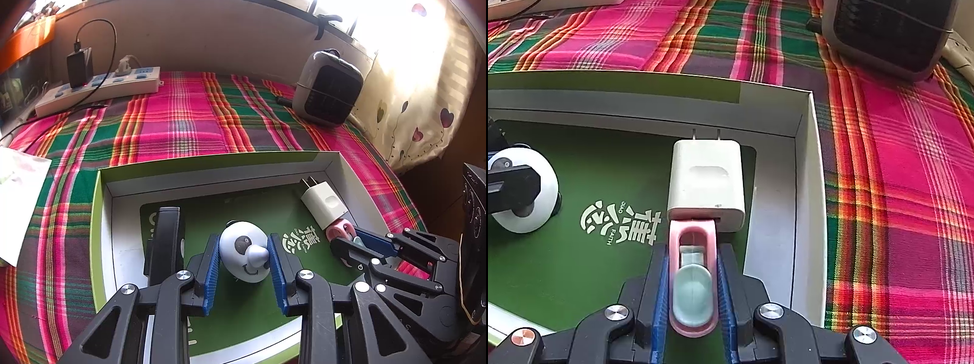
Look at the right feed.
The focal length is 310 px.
the white plug charger near (707,186) grip opening (m): 0.032
